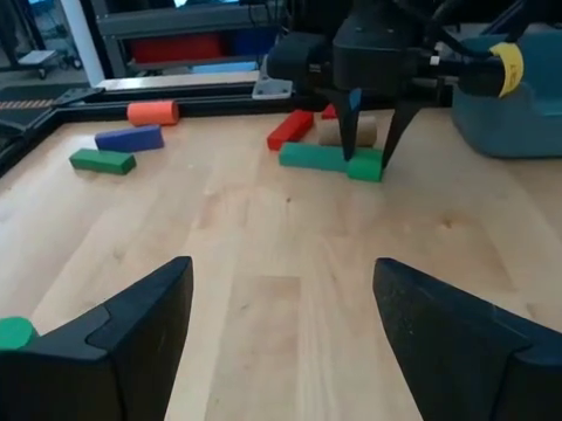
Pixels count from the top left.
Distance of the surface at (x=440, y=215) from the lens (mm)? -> 319
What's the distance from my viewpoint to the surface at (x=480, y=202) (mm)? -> 331
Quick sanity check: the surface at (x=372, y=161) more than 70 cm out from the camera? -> no
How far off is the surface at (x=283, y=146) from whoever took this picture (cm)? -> 40.0
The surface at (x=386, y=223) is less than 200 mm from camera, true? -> no
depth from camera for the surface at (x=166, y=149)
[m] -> 0.438
